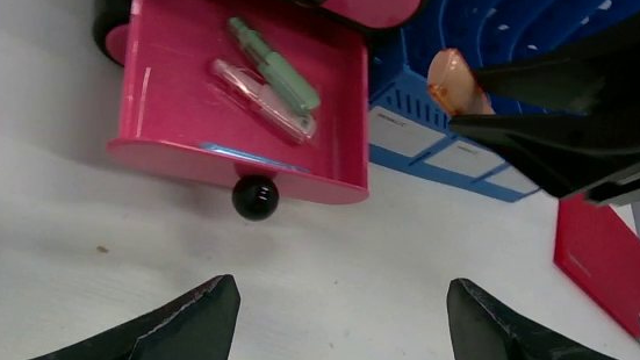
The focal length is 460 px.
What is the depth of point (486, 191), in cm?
57.9
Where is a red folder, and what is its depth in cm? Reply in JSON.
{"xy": [602, 254], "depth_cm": 73.6}
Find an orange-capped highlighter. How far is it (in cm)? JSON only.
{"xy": [454, 88], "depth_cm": 23.9}
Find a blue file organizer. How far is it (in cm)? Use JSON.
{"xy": [503, 7], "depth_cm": 45.7}
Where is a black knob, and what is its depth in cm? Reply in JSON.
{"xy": [256, 195], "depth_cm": 29.0}
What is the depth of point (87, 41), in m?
0.338
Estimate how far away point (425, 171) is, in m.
0.511
